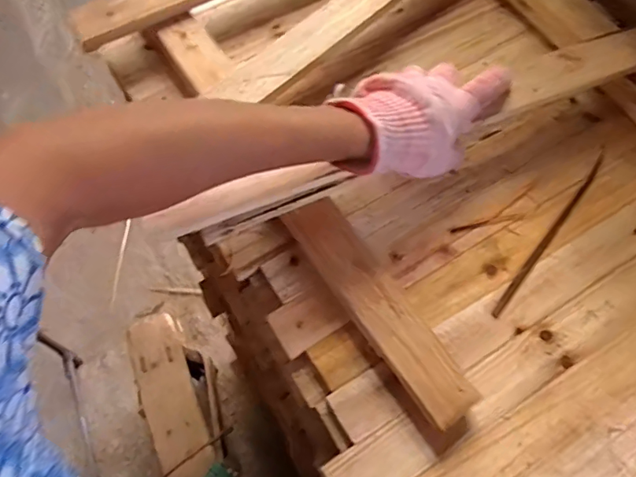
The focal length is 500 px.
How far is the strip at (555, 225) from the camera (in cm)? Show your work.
Endpoints: (603, 156), (493, 316)
Actual span: about 17.9 cm
Apparent span = sqrt((603 - 493)^2 + (316 - 156)^2) = 194 px
Distance = focal length * actual span / apparent span = 500 * 17.9 / 194 = 46.1 cm
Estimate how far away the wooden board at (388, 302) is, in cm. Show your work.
Endpoints: (301, 207), (462, 417)
Actual span: about 21.3 cm
Apparent span = sqrt((462 - 301)^2 + (417 - 207)^2) = 265 px
Distance = focal length * actual span / apparent span = 500 * 21.3 / 265 = 40.2 cm
